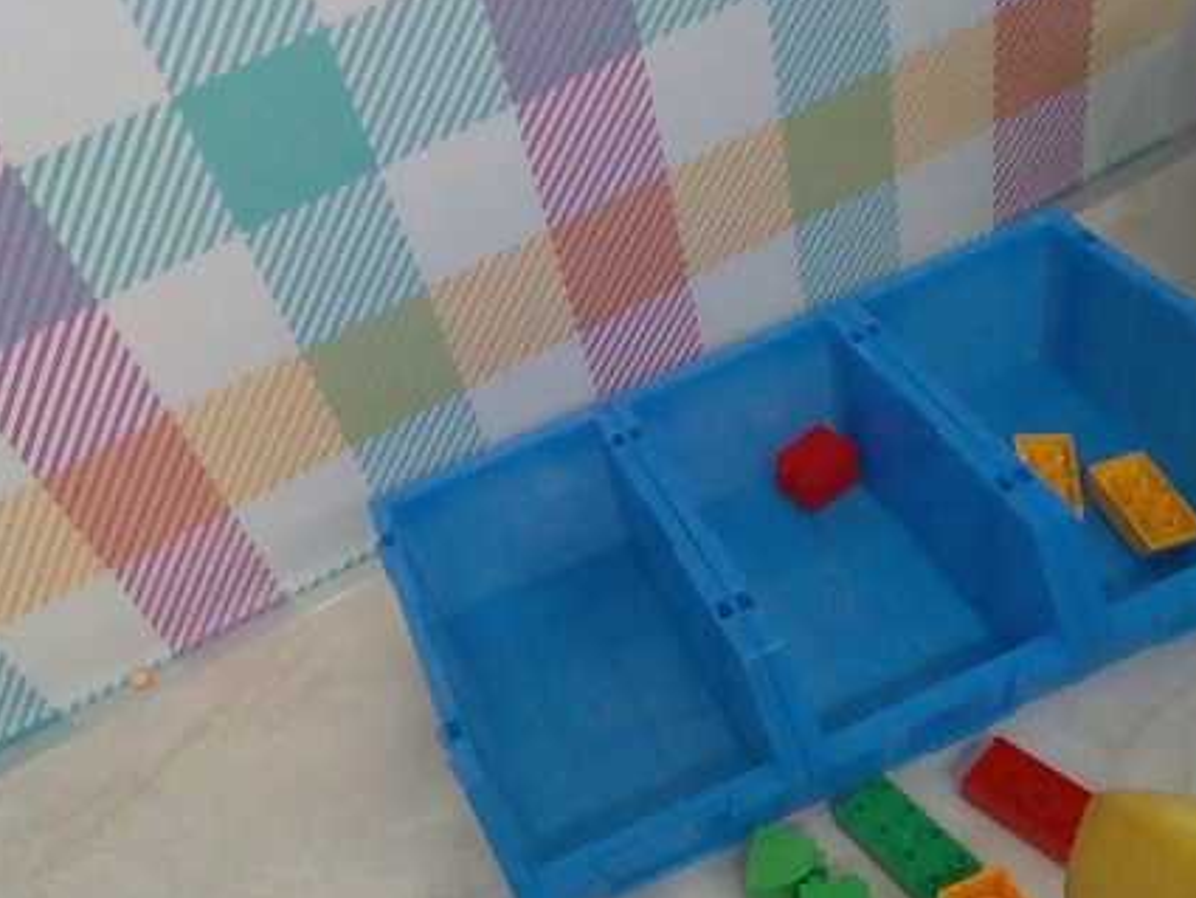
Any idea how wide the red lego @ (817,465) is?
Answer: approx. 2.1 inches
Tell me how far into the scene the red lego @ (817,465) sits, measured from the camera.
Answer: approx. 26.8 inches
